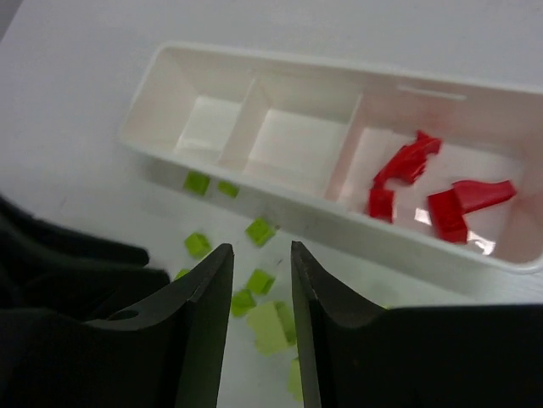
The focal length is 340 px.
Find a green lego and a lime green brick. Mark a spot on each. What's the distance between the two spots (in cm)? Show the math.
Green lego: pixel (197, 182), depth: about 29.5 cm
Lime green brick: pixel (198, 246), depth: about 27.1 cm
Offset in the image plane: about 5.4 cm
Depth offset = 29.5 - 27.1 = 2.4 cm
Distance = sqrt(offset in the image plane^2 + depth offset^2) = sqrt(5.4^2 + 2.4^2) = 5.9 cm
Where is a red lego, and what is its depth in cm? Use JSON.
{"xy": [444, 207], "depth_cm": 21.6}
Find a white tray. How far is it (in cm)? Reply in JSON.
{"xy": [302, 129], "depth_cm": 27.8}
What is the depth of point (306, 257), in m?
0.120
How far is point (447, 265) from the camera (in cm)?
21.9
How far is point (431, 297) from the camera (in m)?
0.217
